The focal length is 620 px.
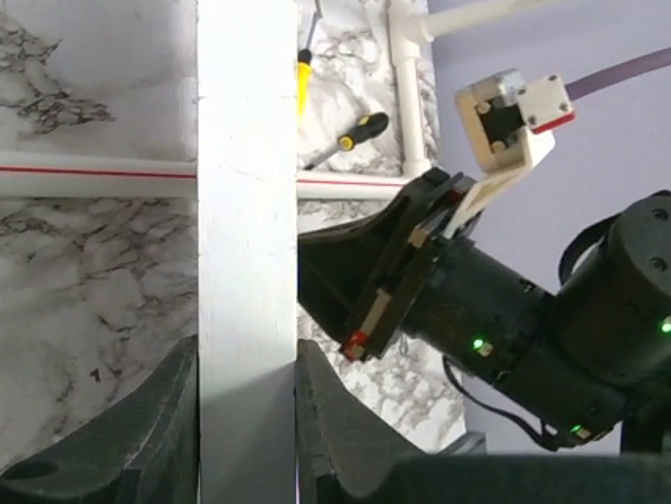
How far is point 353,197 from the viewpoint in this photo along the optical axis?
2.060 ft

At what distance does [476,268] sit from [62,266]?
0.792 ft

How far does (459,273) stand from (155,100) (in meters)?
0.258

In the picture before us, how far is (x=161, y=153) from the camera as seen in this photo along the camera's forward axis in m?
0.439

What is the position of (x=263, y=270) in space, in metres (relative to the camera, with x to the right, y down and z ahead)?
(-0.015, 0.004, 0.126)

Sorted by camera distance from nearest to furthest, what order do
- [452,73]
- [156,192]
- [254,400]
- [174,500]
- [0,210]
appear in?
[174,500] → [254,400] → [0,210] → [156,192] → [452,73]

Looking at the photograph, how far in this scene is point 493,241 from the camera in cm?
87.7

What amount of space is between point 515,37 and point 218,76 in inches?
31.82

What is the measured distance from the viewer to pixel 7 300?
332 millimetres

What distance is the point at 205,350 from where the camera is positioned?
12.3cm

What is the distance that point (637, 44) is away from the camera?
2.552 feet

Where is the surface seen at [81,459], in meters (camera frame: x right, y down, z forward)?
(-0.032, 0.026, 0.074)

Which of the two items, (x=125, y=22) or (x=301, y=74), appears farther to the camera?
(x=301, y=74)

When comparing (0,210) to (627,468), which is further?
(0,210)

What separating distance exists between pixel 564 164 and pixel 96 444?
0.826 meters

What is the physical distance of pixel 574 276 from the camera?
278 mm

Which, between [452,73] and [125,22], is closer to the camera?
[125,22]

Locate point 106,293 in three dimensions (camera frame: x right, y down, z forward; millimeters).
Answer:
(-149, 27, 389)

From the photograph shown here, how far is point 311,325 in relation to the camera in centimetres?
58.2

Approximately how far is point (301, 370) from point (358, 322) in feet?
0.695

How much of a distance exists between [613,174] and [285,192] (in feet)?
2.498

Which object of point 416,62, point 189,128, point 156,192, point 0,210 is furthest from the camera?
point 416,62

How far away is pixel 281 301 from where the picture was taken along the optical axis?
0.126 meters
